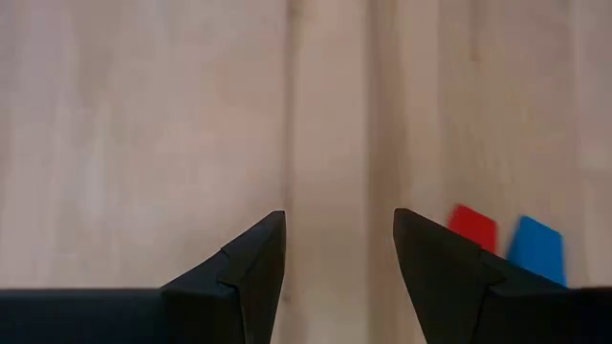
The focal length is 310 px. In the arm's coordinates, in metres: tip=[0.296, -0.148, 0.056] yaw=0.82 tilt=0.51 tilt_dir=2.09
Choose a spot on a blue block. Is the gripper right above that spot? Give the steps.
Blue block: at (536, 247)
Going straight down, the gripper lands at: (309, 225)
Gap right in the image ≈ 0.133 m
Gap up in the image ≈ -0.014 m
Image right, in the arm's axes = (cos(yaw), sin(yaw)) = (cos(0.82), sin(0.82)) = (0.682, 0.731)
Image up, in the arm's axes = (-sin(yaw), cos(yaw)) = (-0.731, 0.682)
Move = gap right · image right + gap up · image up = 0.133 · (0.682, 0.731) + (-0.014) · (-0.731, 0.682) = (0.101, 0.088) m
New position = tip + move = (0.296, -0.148) + (0.101, 0.088) = (0.397, -0.060) m
Length of the move = √(0.101² + 0.088²) = 0.134 m
Lined up (within 0.02 m)? 0.134 ≥ 0.02, so no
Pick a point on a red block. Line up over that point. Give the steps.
Red block: at (470, 224)
Going straight down, the gripper lands at: (309, 225)
Gap right in the image ≈ 0.096 m
Gap up in the image ≈ 0.000 m
Image right, in the arm's axes = (cos(yaw), sin(yaw)) = (cos(0.82), sin(0.82)) = (0.682, 0.731)
Image up, in the arm's axes = (-sin(yaw), cos(yaw)) = (-0.731, 0.682)
Move = gap right · image right + gap up · image up = 0.096 · (0.682, 0.731) + 0.000 · (-0.731, 0.682) = (0.065, 0.070) m
New position = tip + move = (0.296, -0.148) + (0.065, 0.070) = (0.361, -0.078) m
Length of the move = √(0.065² + 0.070²) = 0.096 m
Already lined up (within 0.02 m)? 0.096 ≥ 0.02, so no
